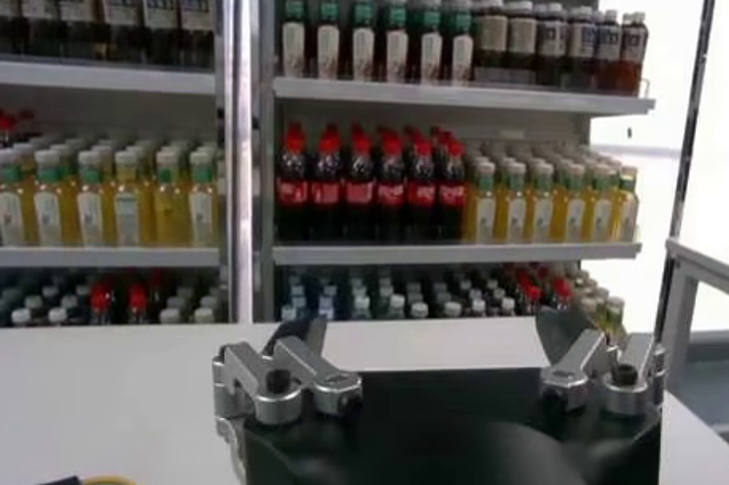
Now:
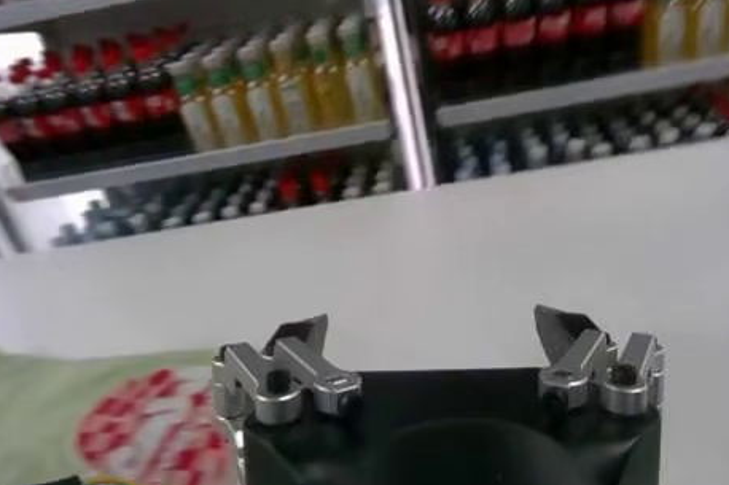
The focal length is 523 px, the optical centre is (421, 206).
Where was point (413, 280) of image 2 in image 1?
[176, 419]
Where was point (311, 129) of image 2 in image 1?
[141, 244]
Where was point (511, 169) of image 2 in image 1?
[336, 314]
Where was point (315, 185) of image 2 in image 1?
[133, 300]
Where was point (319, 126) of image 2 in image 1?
[150, 242]
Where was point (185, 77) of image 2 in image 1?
[10, 165]
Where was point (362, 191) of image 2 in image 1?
[182, 314]
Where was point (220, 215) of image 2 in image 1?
[11, 320]
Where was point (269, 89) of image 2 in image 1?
[104, 197]
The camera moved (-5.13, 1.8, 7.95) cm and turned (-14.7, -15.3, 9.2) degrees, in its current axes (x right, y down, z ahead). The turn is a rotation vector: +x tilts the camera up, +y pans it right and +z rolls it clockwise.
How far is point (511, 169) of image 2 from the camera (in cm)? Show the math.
Same point in image 1: (336, 314)
Lens distortion: small
With the camera's turn undone = (336, 314) rotated by (14.7, 15.3, -9.2) degrees = (484, 179)
Disparity in x = 484 − 511 = -27 px
Pixels from centre = 484 − 421 = 63 px
Depth = (focal length × move right − pixels from centre × move ahead) / disparity = (523 × (-5.13) − 63 × 7.95) / (-27) = (-2682.99 − 500.85) / (-27) = -3183.84 / (-27) = 117.9 cm
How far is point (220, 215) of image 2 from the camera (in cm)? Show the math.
Same point in image 1: (11, 320)
Lens distortion: small
With the camera's turn undone = (11, 320) rotated by (14.7, 15.3, -9.2) degrees = (218, 220)
Disparity in y = 220 − 215 = 5 px, too small to triangulate
Estimated depth ≈ 125.7 cm
